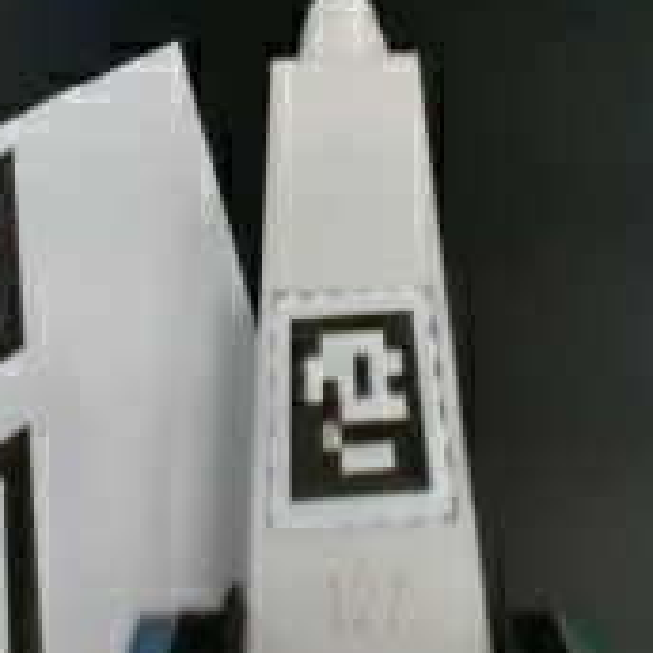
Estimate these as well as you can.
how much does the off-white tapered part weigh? Can't tell from the photo.
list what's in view Off-white tapered part, black-and-white marker, white sheet with black markings, dark background.
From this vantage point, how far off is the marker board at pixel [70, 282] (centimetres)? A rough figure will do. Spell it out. fifteen centimetres
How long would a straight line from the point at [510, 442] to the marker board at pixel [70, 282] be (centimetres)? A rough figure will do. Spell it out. eleven centimetres
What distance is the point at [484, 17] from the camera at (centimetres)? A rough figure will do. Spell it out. eighteen centimetres
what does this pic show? A blurry close-up of an off-white tapered part with a square black-and-white marker and a handwritten number on it, next to a white sheet with black markings against a dark background.
